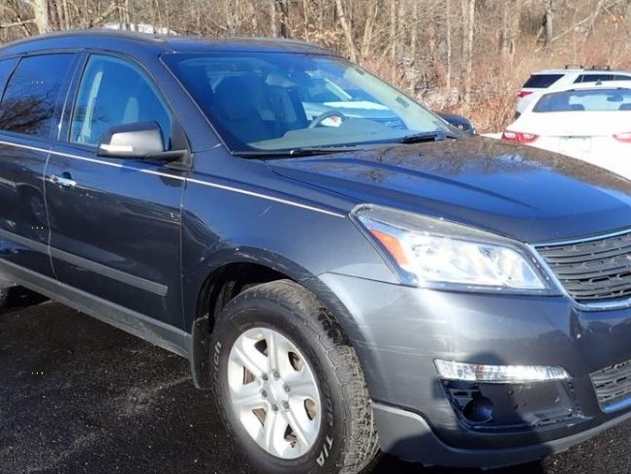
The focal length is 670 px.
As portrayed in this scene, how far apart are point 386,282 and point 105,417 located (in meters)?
1.82

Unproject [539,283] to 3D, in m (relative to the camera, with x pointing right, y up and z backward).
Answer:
(0.79, -0.16, -2.40)

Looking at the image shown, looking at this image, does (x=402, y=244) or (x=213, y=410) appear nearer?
(x=402, y=244)

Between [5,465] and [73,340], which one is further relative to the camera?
[73,340]

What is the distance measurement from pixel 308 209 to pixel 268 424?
0.92 m

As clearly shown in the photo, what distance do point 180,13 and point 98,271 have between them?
14084mm

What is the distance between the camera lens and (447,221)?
245 centimetres

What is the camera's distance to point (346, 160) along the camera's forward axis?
2987 millimetres

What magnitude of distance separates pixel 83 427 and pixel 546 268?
230 centimetres

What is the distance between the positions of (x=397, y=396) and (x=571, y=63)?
2675 cm

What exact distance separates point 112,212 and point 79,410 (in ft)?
3.43

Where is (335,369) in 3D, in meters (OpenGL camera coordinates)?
(0.07, -0.49, -2.48)

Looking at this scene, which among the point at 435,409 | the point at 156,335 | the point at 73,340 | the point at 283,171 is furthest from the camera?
the point at 73,340

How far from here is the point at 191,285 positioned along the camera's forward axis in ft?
9.95

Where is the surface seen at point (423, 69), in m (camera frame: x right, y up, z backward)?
(3.02, 4.71, -18.99)

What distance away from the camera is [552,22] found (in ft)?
99.0

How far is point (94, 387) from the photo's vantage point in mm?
3719

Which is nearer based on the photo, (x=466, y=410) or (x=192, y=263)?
(x=466, y=410)

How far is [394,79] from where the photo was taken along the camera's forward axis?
57.4 ft

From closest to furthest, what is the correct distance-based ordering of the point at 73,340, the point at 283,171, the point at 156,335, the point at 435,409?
the point at 435,409
the point at 283,171
the point at 156,335
the point at 73,340

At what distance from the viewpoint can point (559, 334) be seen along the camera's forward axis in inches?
93.4

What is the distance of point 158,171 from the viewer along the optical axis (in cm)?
315

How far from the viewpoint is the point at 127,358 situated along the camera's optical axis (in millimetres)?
4094
